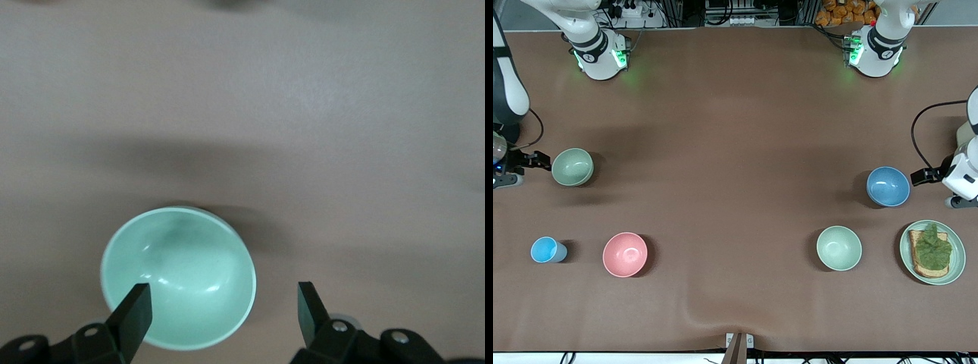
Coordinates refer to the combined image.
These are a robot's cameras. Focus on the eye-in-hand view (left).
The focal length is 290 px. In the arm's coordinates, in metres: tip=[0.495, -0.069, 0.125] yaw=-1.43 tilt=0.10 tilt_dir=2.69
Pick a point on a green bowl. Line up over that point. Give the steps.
Green bowl: at (179, 277)
Going straight down, the gripper lands at: (239, 217)
Gap right in the picture ≈ -0.062 m
Gap up in the picture ≈ -0.063 m
Picture right, in the arm's axes = (cos(yaw), sin(yaw)) = (cos(-1.43), sin(-1.43)) = (0.140, -0.990)
Picture up, in the arm's axes = (-sin(yaw), cos(yaw)) = (0.990, 0.140)
Move = gap right * picture right + gap up * picture up = -0.062 * (0.140, -0.990) + (-0.063) * (0.990, 0.140) = (-0.071, 0.053) m
Goal = tip + move = (0.495, -0.069) + (-0.071, 0.053) = (0.424, -0.016) m
Length of the move = sqrt((-0.071)^2 + 0.053^2) = 0.089 m
Lined up before the move (within 0.02 m)? 0.089 >= 0.02, so no
